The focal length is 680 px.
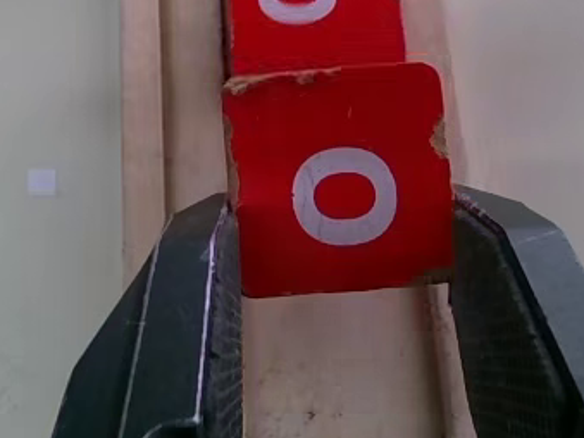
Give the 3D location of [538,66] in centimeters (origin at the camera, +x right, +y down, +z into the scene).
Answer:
(4.9, -3.0, 13.3)

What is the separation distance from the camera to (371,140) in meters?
0.094

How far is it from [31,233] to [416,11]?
0.081m

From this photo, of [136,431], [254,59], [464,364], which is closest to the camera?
[136,431]

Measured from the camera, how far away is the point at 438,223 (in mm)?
93

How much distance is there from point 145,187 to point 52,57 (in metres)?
0.033

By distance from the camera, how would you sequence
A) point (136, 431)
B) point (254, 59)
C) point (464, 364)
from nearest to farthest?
point (136, 431) < point (464, 364) < point (254, 59)

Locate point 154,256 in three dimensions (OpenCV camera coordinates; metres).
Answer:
(-0.016, 0.004, 0.079)

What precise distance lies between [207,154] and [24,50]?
0.138ft

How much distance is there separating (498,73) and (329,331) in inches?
2.40

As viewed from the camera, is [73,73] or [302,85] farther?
[73,73]

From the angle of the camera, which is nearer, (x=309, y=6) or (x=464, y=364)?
(x=464, y=364)

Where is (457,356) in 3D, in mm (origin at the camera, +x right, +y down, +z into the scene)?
(27, 22, 115)

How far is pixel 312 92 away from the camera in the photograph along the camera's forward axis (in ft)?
0.314

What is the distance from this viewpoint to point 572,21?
0.136m

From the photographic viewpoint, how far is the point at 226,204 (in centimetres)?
9.4

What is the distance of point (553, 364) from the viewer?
0.214 feet

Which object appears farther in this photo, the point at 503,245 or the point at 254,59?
the point at 254,59

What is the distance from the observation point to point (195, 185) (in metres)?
0.118

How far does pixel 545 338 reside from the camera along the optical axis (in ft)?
0.222

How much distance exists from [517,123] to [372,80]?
0.047 metres

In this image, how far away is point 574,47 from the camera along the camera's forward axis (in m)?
0.135
